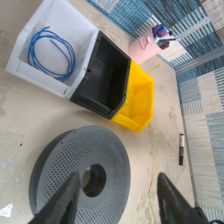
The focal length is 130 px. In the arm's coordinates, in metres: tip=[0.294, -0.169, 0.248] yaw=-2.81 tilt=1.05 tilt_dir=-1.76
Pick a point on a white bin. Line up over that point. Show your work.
White bin: pixel (63, 15)
Spot straight below the gripper: (47, 171)
Gap right in the image: about -0.022 m, ignoring height (the point only appears right of the landing spot because of the viewpoint)
Gap up in the image: about 0.305 m
Image right, in the arm's axes = (cos(yaw), sin(yaw)) = (cos(-2.81), sin(-2.81)) = (-0.946, -0.326)
Image up, in the arm's axes = (-sin(yaw), cos(yaw)) = (0.326, -0.946)
Move = gap right * image right + gap up * image up = -0.022 * (-0.946, -0.326) + 0.305 * (0.326, -0.946) = (0.120, -0.281) m
Target = tip + move = (0.294, -0.169) + (0.120, -0.281) = (0.414, -0.450) m
Distance to move = sqrt(0.120^2 + (-0.281)^2) = 0.306 m
Lined up to begin with (within 0.02 m)? 0.306 >= 0.02, so no
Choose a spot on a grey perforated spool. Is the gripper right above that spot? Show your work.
Grey perforated spool: pixel (107, 146)
Spot straight below the gripper: (47, 171)
Gap right in the image: about 0.114 m
Gap up in the image: about 0.042 m
Image right, in the arm's axes = (cos(yaw), sin(yaw)) = (cos(-2.81), sin(-2.81)) = (-0.946, -0.326)
Image up, in the arm's axes = (-sin(yaw), cos(yaw)) = (0.326, -0.946)
Move = gap right * image right + gap up * image up = 0.114 * (-0.946, -0.326) + 0.042 * (0.326, -0.946) = (-0.094, -0.077) m
Target = tip + move = (0.294, -0.169) + (-0.094, -0.077) = (0.200, -0.246) m
Distance to move = sqrt((-0.094)^2 + (-0.077)^2) = 0.122 m
Lined up (within 0.02 m)? 0.122 >= 0.02, so no
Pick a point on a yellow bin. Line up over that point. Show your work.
Yellow bin: pixel (141, 97)
Spot straight below the gripper: (47, 171)
Gap right in the image: about 0.285 m
Gap up in the image: about 0.217 m
Image right, in the arm's axes = (cos(yaw), sin(yaw)) = (cos(-2.81), sin(-2.81)) = (-0.946, -0.326)
Image up, in the arm's axes = (-sin(yaw), cos(yaw)) = (0.326, -0.946)
Move = gap right * image right + gap up * image up = 0.285 * (-0.946, -0.326) + 0.217 * (0.326, -0.946) = (-0.199, -0.298) m
Target = tip + move = (0.294, -0.169) + (-0.199, -0.298) = (0.095, -0.467) m
Distance to move = sqrt((-0.199)^2 + (-0.298)^2) = 0.358 m
Lined up to begin with (within 0.02 m)? 0.358 >= 0.02, so no
